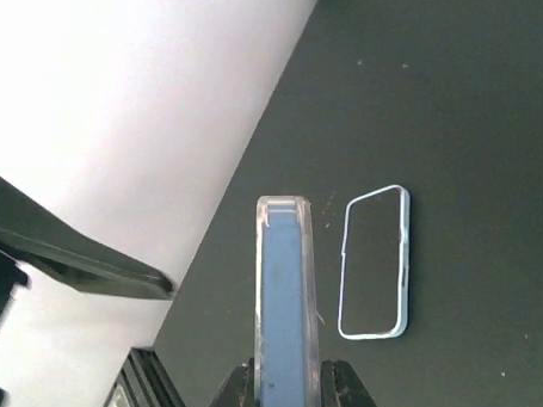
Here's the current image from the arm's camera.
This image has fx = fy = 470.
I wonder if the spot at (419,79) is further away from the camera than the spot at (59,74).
No.
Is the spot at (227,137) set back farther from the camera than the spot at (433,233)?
Yes.
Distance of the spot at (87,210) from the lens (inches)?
28.9
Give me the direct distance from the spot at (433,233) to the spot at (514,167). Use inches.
3.5
